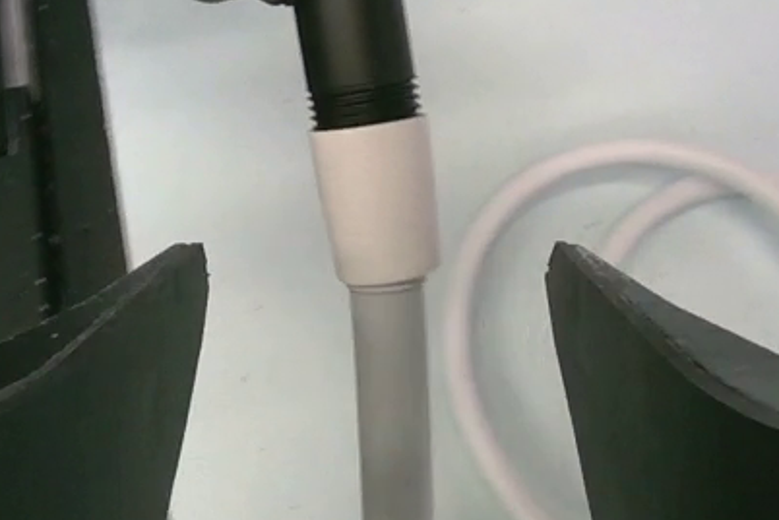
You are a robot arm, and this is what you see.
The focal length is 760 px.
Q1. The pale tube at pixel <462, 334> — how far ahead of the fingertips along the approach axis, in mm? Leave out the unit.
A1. 90

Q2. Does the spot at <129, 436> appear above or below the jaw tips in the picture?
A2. below

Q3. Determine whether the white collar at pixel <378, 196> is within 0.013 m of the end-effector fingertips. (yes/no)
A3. no

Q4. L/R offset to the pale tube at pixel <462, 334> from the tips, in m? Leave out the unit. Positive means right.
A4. 0.039

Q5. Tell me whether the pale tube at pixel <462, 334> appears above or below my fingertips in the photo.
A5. below

